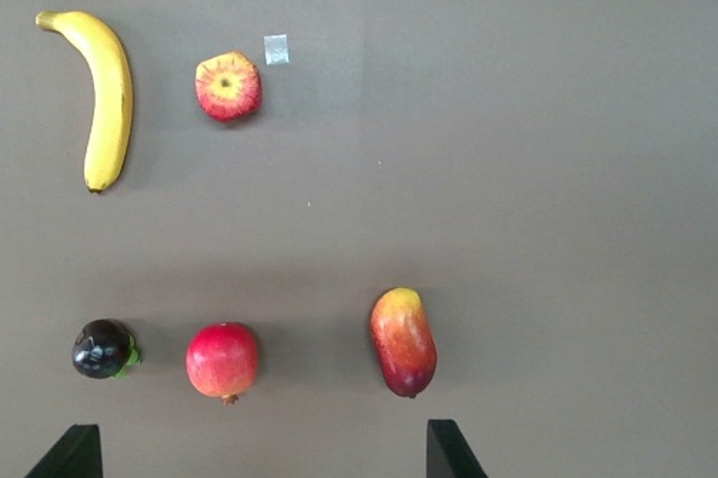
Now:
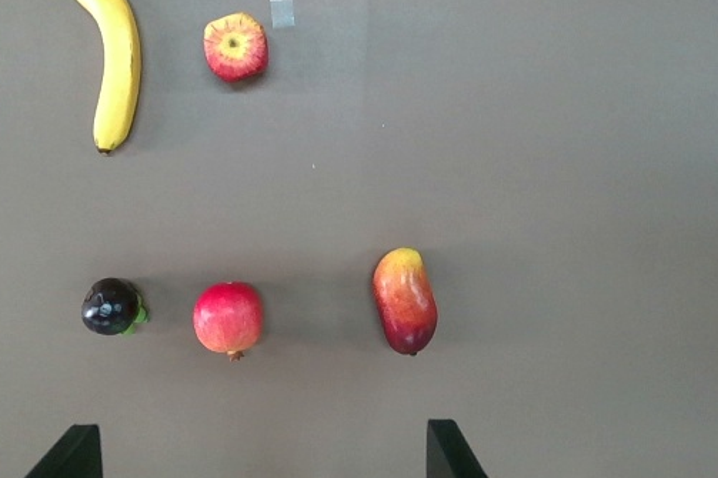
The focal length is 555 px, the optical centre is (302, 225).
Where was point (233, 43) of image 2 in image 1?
[225, 83]
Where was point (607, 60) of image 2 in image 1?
[609, 95]
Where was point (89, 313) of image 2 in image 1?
[79, 357]
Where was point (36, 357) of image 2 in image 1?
[26, 399]
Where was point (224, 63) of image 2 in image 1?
[216, 103]
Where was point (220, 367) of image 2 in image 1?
[214, 410]
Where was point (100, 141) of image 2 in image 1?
[91, 182]
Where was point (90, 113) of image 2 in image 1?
[81, 152]
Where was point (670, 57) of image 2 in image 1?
[674, 92]
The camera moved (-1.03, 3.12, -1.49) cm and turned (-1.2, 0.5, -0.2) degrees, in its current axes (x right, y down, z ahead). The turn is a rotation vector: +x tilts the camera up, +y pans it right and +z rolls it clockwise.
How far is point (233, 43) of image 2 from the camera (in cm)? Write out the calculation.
Match in image 1: (225, 83)
Lens distortion: small
With the camera's turn undone = (225, 83) rotated by (1.2, -0.5, 0.2) degrees = (220, 70)
Disparity in y = 70 - 43 = 27 px
Pixels from centre = 70 - 225 = -155 px
Depth = (focal length * move down - pixels from centre * move ahead) / disparity = (555 * 3.12 - (-155) * (-1.49)) / 27 = (1731.6 - 230.95) / 27 = 1500.65 / 27 = 55.6 cm
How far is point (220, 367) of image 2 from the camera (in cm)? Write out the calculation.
Match in image 1: (214, 410)
Lens distortion: small
With the camera's turn undone = (214, 410) rotated by (1.2, -0.5, 0.2) degrees = (209, 397)
Disparity in y = 397 - 367 = 30 px
Pixels from centre = 397 - 225 = 172 px
Depth = (focal length * move down - pixels from centre * move ahead) / disparity = (555 * 3.12 - 172 * (-1.49)) / 30 = (1731.6 - (-256.28)) / 30 = 1987.88 / 30 = 66.3 cm
